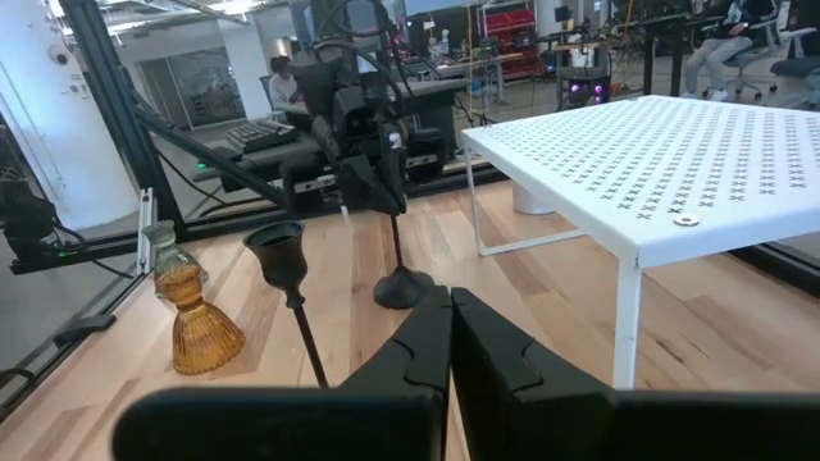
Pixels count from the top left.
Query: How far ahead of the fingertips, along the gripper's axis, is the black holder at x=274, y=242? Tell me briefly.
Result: That'd be 4.1 inches.
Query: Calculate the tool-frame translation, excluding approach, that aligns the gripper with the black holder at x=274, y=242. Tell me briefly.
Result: It's 3.2 inches to the left and 0.9 inches down.
